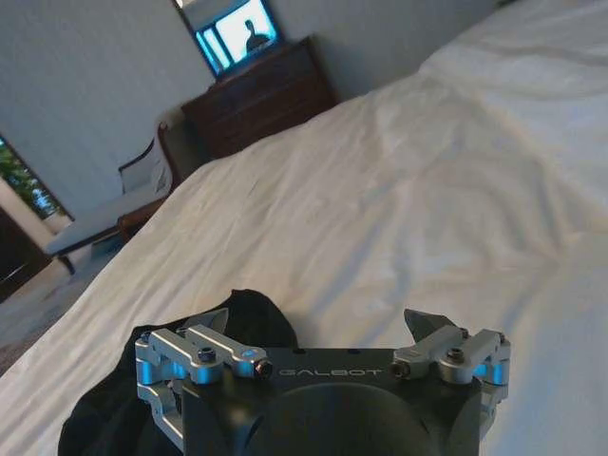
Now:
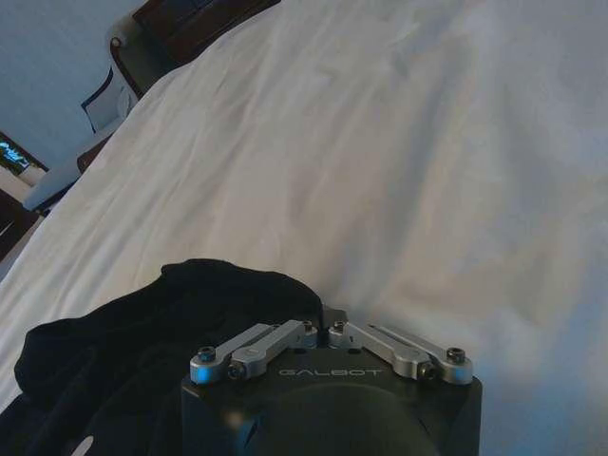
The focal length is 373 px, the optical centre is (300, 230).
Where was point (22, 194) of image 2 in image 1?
[45, 238]
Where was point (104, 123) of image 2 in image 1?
[134, 185]
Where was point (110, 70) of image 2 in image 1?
[151, 145]
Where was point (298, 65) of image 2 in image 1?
[307, 187]
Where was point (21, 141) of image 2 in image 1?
[55, 190]
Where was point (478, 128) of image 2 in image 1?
[387, 250]
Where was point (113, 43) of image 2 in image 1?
[161, 126]
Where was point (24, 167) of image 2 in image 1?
[48, 214]
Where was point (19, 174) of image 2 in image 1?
[43, 219]
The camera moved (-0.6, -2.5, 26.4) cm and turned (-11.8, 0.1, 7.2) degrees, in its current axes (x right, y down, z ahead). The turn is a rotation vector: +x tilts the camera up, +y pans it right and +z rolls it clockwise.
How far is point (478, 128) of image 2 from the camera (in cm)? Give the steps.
In image 1: (387, 250)
Lens distortion: small
With the camera's turn undone = (387, 250) rotated by (11.8, -0.1, -7.2) degrees = (384, 162)
Disparity in x = 384 - 478 = -94 px
Pixels from centre = 384 - 300 = 84 px
Depth = (focal length · move right - pixels from centre · move ahead) / disparity = (373 · (-0.6) - 84 · 26.4) / (-94) = (-223.8 - 2217.6) / (-94) = -2441.4 / (-94) = 26.0 cm
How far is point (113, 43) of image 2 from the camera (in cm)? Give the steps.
In image 1: (161, 126)
Lens distortion: small
With the camera's turn undone = (161, 126) rotated by (11.8, -0.1, -7.2) degrees = (131, 58)
Disparity in x = 131 - 113 = 18 px
Pixels from centre = 131 - 300 = -169 px
Depth = (focal length · move right - pixels from centre · move ahead) / disparity = (373 · (-0.6) - (-169) · 26.4) / 18 = (-223.8 - (-4461.6)) / 18 = 4237.8 / 18 = 235.4 cm
